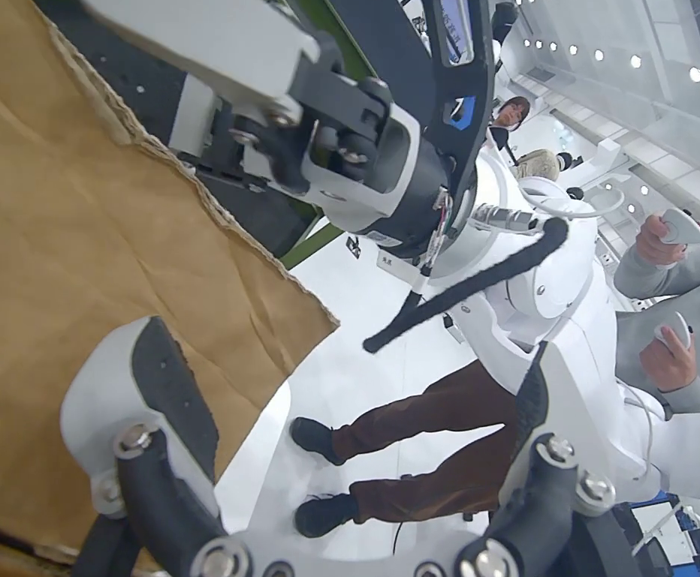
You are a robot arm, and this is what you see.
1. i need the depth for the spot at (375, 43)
Seen from the camera, the spot at (375, 43) lies at a depth of 0.94 meters.
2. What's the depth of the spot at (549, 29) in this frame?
The spot at (549, 29) lies at roughly 5.42 meters from the camera.
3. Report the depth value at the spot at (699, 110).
Looking through the camera, the spot at (699, 110) is about 3.77 meters away.
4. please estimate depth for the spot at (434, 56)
Looking through the camera, the spot at (434, 56) is about 0.18 meters away.
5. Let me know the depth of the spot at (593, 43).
The z-distance from the camera to the spot at (593, 43) is 4.81 meters.
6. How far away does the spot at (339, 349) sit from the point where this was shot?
The spot at (339, 349) appears at a camera distance of 1.65 meters.
